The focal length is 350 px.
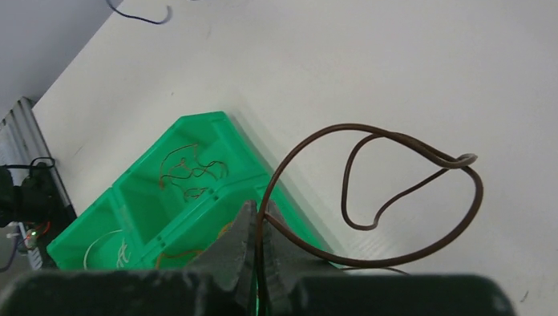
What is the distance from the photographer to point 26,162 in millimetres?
688

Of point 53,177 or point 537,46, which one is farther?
point 53,177

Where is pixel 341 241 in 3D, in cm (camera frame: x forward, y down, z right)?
(40.5, 9.8, 7.2)

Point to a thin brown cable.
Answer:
(413, 201)

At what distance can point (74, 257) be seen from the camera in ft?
1.694

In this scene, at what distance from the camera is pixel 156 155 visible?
1.510ft

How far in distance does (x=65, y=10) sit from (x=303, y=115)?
0.583 meters

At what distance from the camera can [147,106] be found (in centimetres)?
59.2

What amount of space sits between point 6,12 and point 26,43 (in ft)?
0.226

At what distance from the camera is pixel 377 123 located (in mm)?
427

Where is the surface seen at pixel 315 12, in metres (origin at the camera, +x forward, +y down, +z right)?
(0.506, -0.210, 0.052)

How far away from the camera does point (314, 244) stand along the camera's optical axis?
389 mm

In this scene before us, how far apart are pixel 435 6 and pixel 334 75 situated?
14.7 cm

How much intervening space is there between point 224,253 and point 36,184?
2.343 feet

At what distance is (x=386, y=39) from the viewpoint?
452 millimetres

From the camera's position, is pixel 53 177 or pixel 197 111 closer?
pixel 197 111

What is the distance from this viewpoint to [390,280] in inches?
1.29

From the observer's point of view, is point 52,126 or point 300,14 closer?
point 300,14
